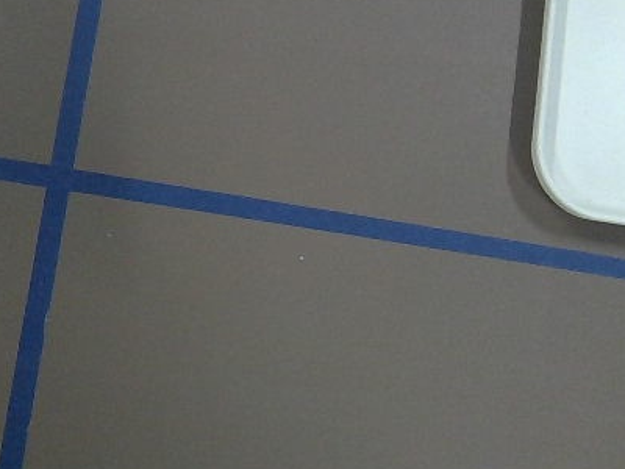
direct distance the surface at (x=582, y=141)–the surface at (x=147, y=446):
9.9 in
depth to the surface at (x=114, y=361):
12.4 in
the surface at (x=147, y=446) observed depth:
12.2 in
